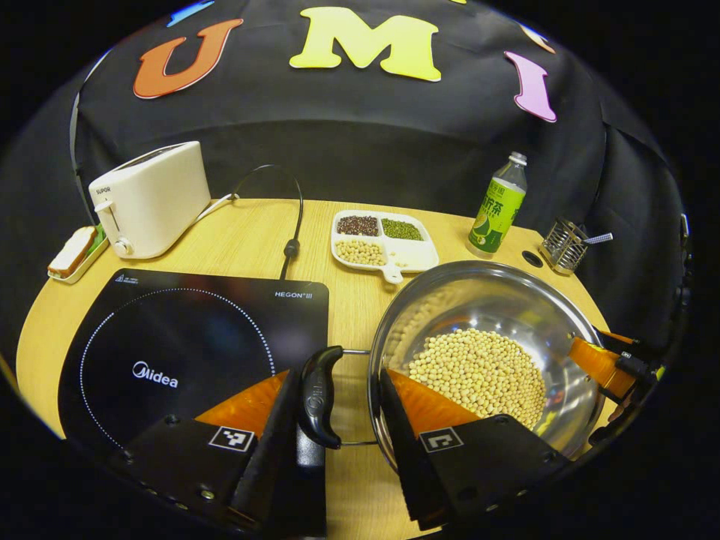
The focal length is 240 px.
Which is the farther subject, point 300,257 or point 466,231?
point 466,231

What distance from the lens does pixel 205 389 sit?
11.7 centimetres

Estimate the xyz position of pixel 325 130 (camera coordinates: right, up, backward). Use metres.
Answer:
(-0.067, 0.340, -0.428)

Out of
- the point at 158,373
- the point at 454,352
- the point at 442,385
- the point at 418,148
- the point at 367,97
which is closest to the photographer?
the point at 158,373

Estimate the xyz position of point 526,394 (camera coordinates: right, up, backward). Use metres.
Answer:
(0.168, -0.136, -0.162)

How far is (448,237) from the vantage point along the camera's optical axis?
1.280ft

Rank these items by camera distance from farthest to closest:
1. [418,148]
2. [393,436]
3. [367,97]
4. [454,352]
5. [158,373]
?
[418,148], [367,97], [454,352], [158,373], [393,436]

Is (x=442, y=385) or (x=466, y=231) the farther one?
(x=466, y=231)

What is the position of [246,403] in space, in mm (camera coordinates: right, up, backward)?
(-55, -75, -91)

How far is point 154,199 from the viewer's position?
0.22 meters

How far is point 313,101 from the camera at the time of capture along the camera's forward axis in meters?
0.38

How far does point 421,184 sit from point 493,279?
406mm

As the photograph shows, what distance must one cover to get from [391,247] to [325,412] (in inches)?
9.91

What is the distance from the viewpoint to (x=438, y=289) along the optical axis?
0.21m

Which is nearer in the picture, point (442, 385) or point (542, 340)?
point (442, 385)

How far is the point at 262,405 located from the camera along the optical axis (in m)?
0.09

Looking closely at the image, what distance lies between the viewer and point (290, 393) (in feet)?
0.36

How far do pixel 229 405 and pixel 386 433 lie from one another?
8.2 centimetres

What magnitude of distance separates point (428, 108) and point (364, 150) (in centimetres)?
19.5

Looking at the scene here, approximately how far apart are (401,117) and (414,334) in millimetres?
499

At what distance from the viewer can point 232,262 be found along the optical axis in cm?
27.6

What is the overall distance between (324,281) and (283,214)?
19.9 centimetres

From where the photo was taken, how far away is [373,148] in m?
0.47
